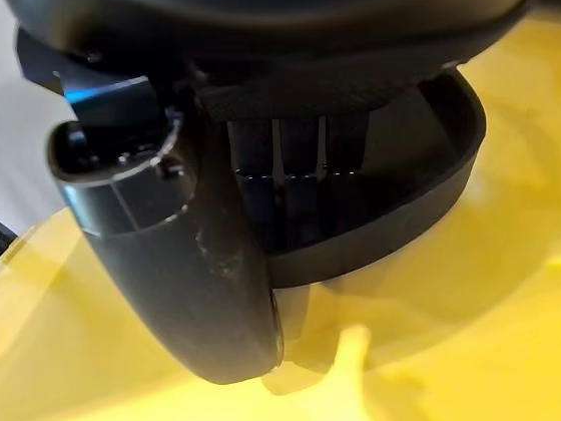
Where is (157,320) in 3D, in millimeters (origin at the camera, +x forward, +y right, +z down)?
(62, -26, 23)

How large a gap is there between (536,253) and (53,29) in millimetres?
129

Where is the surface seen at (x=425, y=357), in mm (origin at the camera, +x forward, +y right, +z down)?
(86, 41, 41)

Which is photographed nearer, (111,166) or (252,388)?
(111,166)

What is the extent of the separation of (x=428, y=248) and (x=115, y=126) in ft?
0.348

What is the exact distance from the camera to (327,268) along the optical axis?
10.1cm

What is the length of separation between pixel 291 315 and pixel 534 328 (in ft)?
0.239

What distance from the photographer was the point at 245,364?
0.072 meters

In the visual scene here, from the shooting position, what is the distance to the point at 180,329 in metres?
0.063

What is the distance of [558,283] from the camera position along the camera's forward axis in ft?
0.283

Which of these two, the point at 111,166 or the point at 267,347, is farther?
the point at 267,347

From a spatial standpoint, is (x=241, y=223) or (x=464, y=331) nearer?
(x=241, y=223)

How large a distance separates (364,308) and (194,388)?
7.1 centimetres

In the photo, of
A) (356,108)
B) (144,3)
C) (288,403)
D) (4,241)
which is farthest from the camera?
(4,241)

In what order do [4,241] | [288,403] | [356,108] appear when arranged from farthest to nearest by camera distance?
[4,241] → [288,403] → [356,108]

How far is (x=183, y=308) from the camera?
0.195ft

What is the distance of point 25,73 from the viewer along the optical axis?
0.166ft

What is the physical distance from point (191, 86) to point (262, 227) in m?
0.061

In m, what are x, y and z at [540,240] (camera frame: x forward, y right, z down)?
(0.098, 0.081, 0.009)

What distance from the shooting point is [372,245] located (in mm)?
102

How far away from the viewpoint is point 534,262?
93 millimetres

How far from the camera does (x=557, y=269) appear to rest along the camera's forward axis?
89 mm

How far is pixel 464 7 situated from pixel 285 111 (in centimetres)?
3.4
